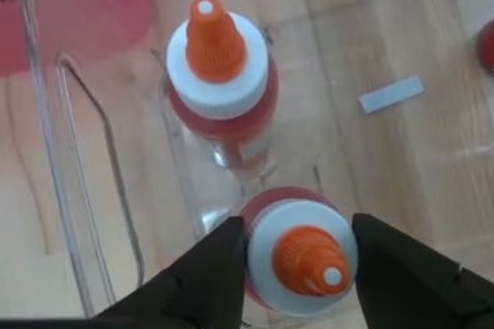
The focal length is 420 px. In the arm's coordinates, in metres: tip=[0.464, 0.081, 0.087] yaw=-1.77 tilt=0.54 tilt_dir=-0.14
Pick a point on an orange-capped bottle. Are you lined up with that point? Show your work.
Orange-capped bottle: pixel (294, 263)
Going straight down, the gripper lands at: (303, 234)
Error right in the picture ≈ -0.003 m
Error up in the picture ≈ -0.007 m
Picture right, in the arm's axes = (cos(yaw), sin(yaw)) = (cos(-1.77), sin(-1.77)) = (-0.198, -0.980)
Picture up, in the arm's axes = (-sin(yaw), cos(yaw)) = (0.980, -0.198)
Move = error right * picture right + error up * picture up = -0.003 * (-0.198, -0.980) + (-0.007) * (0.980, -0.198) = (-0.006, 0.004) m
Goal = tip + move = (0.464, 0.081) + (-0.006, 0.004) = (0.458, 0.085) m
Distance to move = sqrt((-0.006)^2 + 0.004^2) = 0.007 m
Lined up (within 0.02 m)? 0.007 < 0.02, so yes
